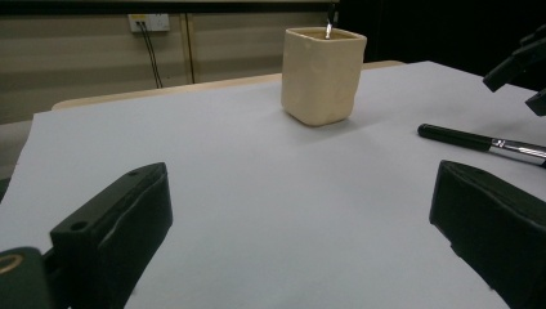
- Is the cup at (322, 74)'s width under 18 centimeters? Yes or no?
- Yes
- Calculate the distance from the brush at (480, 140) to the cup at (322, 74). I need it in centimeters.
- Around 20.3 centimeters
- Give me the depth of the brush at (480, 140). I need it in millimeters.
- Around 326 millimeters
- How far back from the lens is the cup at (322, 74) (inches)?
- Around 12.6 inches
